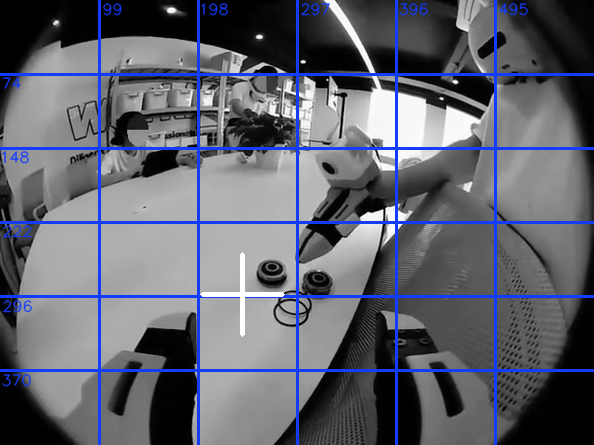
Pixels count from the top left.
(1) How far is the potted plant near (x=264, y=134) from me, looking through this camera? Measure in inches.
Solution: 33.3
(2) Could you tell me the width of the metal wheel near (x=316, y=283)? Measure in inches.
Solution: 1.6
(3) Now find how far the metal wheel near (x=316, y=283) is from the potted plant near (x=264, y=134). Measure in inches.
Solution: 31.1
